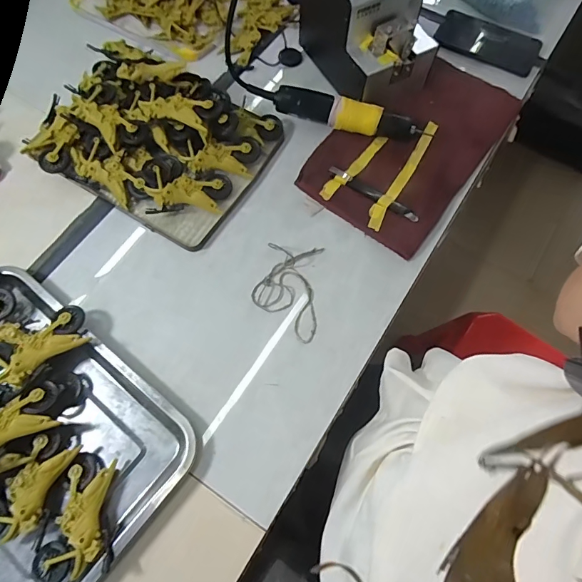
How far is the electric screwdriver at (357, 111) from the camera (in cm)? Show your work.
Opposite edges: (273, 96), (422, 134)
Physical span across the line of sight: about 22.4 cm
Span in the image = sqrt((422 - 273)^2 + (134 - 96)^2) = 154 px
Focal length: about 410 px
Depth = focal length * physical span / span in the image = 410 * 22.4 / 154 = 59.6 cm
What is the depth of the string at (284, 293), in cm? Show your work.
Opposite edges: (306, 250), (305, 344)
Physical span across the line of sight: about 12.1 cm
Span in the image = sqrt((306 - 305)^2 + (344 - 250)^2) = 94 px
Depth = focal length * physical span / span in the image = 410 * 12.1 / 94 = 52.8 cm
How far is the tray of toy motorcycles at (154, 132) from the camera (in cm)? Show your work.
Opposite edges: (54, 94), (240, 200)
Physical span across the line of sight: about 30.1 cm
Span in the image = sqrt((240 - 54)^2 + (200 - 94)^2) = 214 px
Depth = focal length * physical span / span in the image = 410 * 30.1 / 214 = 57.7 cm
